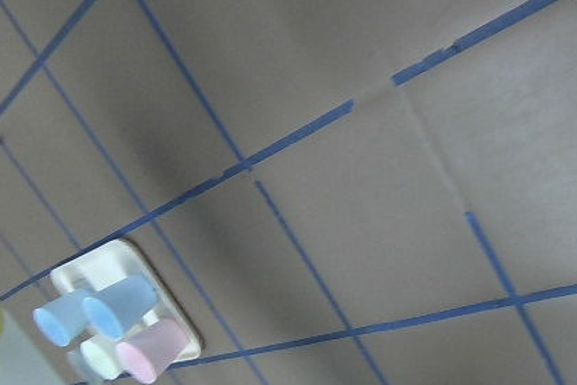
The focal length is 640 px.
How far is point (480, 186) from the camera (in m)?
0.583
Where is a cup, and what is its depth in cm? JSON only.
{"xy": [145, 353], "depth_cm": 93.9}
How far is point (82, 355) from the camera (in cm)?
113.9
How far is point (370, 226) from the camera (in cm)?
68.1
